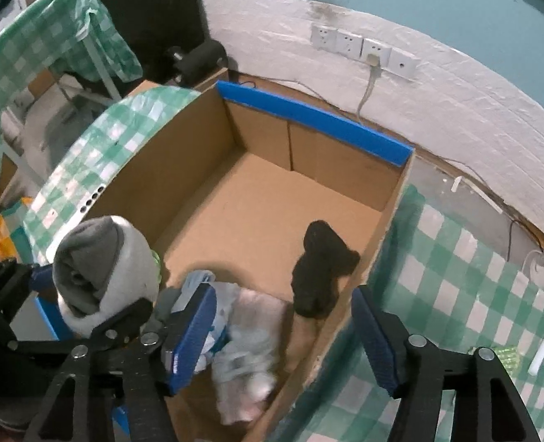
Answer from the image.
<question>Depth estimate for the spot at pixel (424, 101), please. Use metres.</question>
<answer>approximately 0.598 m</answer>
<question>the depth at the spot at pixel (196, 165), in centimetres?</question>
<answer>approximately 29.9 cm</answer>
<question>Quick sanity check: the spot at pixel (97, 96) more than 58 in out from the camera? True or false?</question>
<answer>false</answer>
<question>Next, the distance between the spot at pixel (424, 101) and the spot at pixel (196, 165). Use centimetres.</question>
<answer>approximately 68.0 cm</answer>
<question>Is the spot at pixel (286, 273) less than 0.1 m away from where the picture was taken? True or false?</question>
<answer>false</answer>
